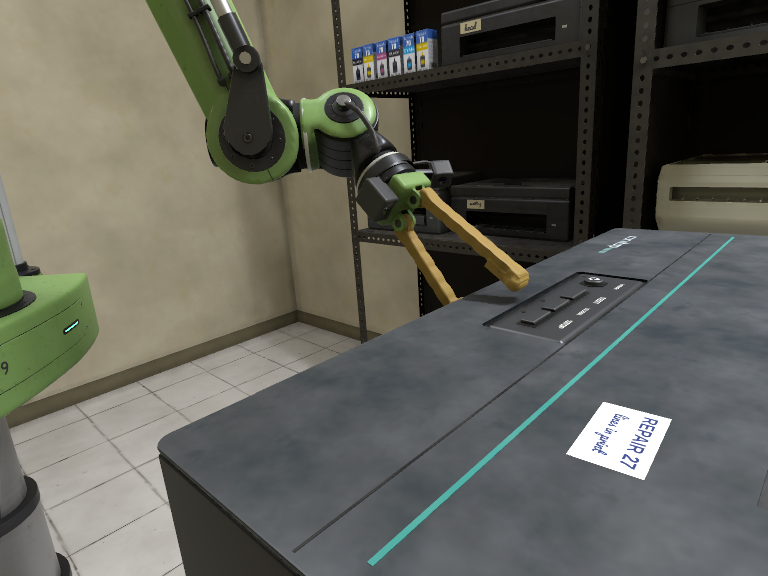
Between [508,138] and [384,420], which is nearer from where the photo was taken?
[384,420]

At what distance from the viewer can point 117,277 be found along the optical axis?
7.905ft

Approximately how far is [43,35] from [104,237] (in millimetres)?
864

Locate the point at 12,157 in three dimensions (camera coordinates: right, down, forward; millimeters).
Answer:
(-1533, -539, 2046)

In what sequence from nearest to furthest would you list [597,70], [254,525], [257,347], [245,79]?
[254,525]
[245,79]
[597,70]
[257,347]

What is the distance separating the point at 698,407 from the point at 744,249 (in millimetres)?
427

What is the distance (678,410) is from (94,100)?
2.61 meters

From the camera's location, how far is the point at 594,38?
47.62 inches

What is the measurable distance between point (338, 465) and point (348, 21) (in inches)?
97.79

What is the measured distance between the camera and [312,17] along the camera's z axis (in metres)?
2.49

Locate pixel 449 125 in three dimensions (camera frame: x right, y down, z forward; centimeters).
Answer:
(27.3, -67.7, 206.4)

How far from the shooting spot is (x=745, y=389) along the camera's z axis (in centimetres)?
29.1

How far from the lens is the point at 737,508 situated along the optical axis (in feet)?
0.67

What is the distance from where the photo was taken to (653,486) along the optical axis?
0.22 metres

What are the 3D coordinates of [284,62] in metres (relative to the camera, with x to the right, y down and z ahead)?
(-0.545, -1.236, 2.716)

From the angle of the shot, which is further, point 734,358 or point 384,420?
point 734,358

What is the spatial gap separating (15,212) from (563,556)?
252.3 centimetres

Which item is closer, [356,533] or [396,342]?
[356,533]

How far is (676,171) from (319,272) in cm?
211.2

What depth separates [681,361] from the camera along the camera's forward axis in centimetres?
33.0

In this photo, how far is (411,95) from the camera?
83.73 inches

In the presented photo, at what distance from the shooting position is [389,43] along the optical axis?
1.68 m

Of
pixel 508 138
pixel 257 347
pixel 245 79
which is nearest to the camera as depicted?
pixel 245 79
